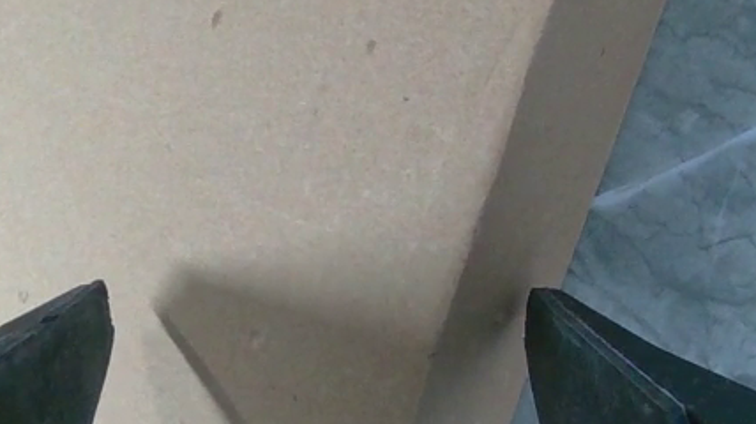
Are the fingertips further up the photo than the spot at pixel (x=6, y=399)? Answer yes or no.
Yes.

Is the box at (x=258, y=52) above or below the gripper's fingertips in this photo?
In the photo, the box at (x=258, y=52) is above the gripper's fingertips.

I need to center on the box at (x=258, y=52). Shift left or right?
Left for the box at (x=258, y=52).

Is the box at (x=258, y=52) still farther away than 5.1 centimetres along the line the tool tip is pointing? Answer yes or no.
no

